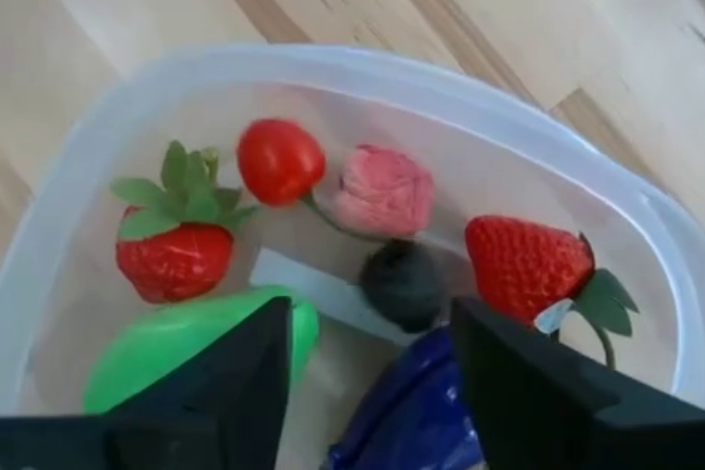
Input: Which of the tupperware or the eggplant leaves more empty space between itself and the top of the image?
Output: The eggplant.
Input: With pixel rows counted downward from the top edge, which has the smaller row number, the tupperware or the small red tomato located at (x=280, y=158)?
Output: The small red tomato.
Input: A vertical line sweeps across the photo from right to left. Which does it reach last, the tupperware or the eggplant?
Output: The eggplant.
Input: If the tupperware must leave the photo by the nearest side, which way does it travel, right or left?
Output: Right.
